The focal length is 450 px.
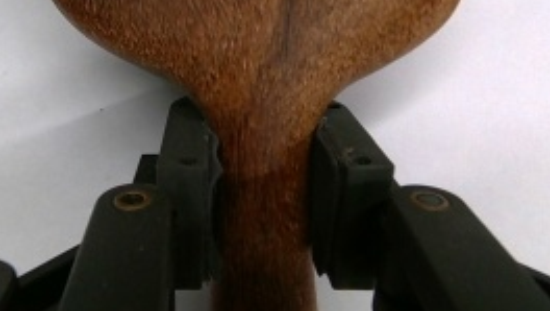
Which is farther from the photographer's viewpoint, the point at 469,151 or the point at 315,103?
the point at 469,151

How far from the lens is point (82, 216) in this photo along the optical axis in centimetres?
10.4

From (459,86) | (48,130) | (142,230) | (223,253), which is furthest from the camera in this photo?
(459,86)

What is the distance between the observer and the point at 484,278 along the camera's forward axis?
5.8 cm

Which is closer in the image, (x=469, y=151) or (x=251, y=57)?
(x=251, y=57)

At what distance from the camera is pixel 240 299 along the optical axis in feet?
0.272

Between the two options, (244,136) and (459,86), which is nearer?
(244,136)

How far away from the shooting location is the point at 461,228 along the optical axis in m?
0.067

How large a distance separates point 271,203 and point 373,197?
17 millimetres

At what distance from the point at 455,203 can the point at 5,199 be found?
9.5 centimetres

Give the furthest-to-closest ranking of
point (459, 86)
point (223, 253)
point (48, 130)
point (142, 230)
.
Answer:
point (459, 86) → point (48, 130) → point (223, 253) → point (142, 230)

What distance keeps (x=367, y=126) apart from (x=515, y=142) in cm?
4.1

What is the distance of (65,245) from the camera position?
0.104 metres

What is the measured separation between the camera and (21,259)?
0.334ft

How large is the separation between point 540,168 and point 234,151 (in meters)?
0.092

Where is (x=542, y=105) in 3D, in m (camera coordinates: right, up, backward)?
(0.070, 0.013, -0.127)

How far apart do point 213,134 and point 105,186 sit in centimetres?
4.4

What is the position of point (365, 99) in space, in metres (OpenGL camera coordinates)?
(0.023, 0.014, -0.118)

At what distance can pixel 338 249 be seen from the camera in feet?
0.251

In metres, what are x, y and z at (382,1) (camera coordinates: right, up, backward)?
(0.017, 0.025, -0.074)

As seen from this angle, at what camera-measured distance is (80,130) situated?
0.104 meters

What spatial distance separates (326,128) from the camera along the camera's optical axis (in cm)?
8.2
